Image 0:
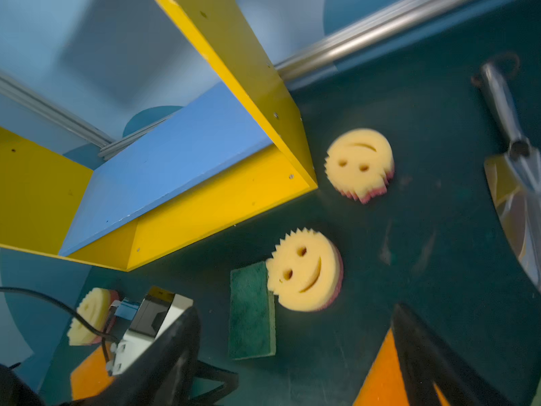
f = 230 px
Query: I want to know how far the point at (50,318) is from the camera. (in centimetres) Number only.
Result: 68.1
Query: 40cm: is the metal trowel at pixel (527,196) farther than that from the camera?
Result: no
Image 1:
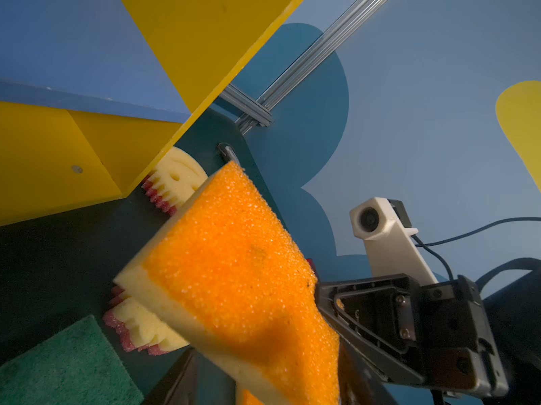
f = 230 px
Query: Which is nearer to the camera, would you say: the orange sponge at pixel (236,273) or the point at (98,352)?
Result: orange sponge at pixel (236,273)
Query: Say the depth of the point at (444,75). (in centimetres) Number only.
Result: 54.3
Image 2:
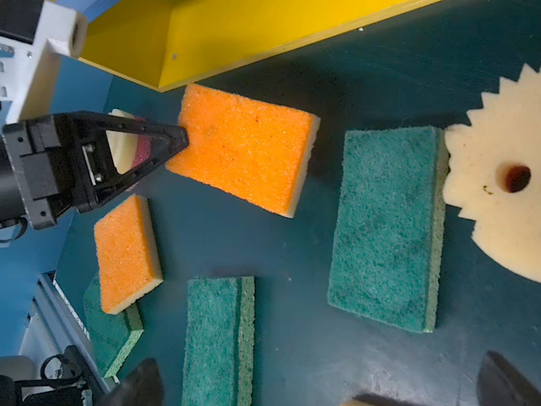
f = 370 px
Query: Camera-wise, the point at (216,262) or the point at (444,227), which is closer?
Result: point at (444,227)
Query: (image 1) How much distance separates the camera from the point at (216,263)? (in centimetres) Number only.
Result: 9.7
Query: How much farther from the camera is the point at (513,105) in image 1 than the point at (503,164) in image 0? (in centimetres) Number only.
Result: 24.7
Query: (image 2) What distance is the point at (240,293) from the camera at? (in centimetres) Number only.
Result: 32.8
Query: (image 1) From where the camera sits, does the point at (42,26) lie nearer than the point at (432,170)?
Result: yes
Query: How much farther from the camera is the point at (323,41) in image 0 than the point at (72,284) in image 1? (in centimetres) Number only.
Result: 21.1
